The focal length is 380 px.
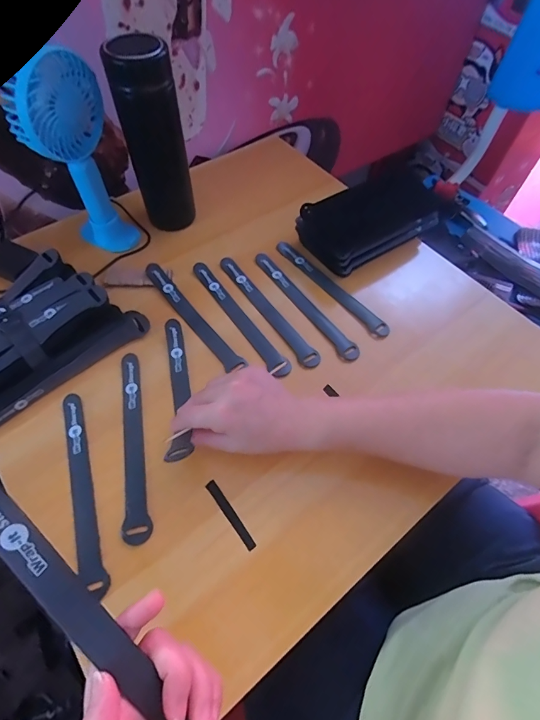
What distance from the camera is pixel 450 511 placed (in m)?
0.439

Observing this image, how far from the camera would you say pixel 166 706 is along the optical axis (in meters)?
0.205

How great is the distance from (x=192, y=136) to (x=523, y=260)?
62.9 cm

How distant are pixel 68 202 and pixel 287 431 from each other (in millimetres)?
534

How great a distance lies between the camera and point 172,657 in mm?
216

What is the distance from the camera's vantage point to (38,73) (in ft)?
1.294

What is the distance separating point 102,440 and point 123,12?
55.4 cm

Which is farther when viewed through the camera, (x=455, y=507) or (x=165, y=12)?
(x=165, y=12)

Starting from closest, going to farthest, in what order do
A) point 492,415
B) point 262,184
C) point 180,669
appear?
point 180,669 < point 492,415 < point 262,184

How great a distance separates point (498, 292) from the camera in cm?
62.8

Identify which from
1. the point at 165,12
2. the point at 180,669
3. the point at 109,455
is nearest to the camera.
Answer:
the point at 180,669

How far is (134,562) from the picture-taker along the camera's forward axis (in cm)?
33.8

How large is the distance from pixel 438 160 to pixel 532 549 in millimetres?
1166

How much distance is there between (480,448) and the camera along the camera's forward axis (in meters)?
0.327

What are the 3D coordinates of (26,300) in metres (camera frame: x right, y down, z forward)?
(-0.289, -0.071, 0.455)

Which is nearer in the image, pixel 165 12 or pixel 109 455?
pixel 109 455

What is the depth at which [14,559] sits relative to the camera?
0.205 meters

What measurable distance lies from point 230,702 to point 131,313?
382 millimetres

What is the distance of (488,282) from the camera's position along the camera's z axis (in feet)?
2.064

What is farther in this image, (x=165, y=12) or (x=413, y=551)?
(x=165, y=12)

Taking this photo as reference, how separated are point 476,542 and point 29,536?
43.1 centimetres

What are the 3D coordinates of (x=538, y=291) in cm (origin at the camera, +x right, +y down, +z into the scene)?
(45.7, -11.6, 65.3)

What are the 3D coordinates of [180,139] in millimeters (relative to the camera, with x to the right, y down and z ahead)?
(-120, -295, 513)
